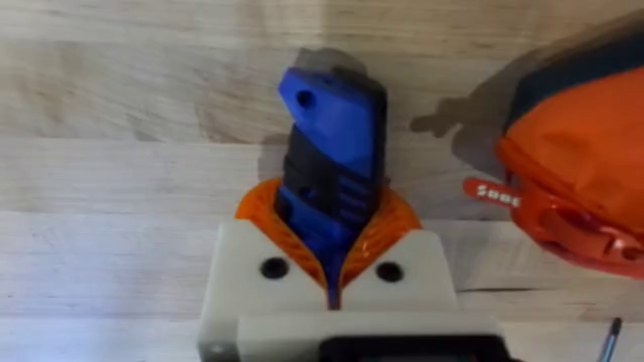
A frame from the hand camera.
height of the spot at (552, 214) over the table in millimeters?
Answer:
The spot at (552, 214) is 66 millimeters above the table.
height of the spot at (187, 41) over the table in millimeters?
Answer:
Measured up from the table, the spot at (187, 41) is at 0 millimeters.
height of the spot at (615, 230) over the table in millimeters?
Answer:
Measured up from the table, the spot at (615, 230) is at 77 millimeters.
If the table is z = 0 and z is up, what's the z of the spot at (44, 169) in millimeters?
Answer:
The spot at (44, 169) is 0 millimeters above the table.
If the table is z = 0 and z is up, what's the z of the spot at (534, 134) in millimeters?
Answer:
The spot at (534, 134) is 37 millimeters above the table.
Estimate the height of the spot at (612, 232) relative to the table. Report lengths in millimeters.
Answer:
The spot at (612, 232) is 77 millimeters above the table.
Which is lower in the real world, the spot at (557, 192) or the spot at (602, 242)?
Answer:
The one that's lower is the spot at (557, 192).
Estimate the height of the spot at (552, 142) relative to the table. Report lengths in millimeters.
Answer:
Relative to the table, the height of the spot at (552, 142) is 43 millimeters.
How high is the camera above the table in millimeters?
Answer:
The lens's height over the table is 164 millimeters.
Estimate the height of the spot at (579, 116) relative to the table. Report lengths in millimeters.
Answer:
Relative to the table, the height of the spot at (579, 116) is 39 millimeters.
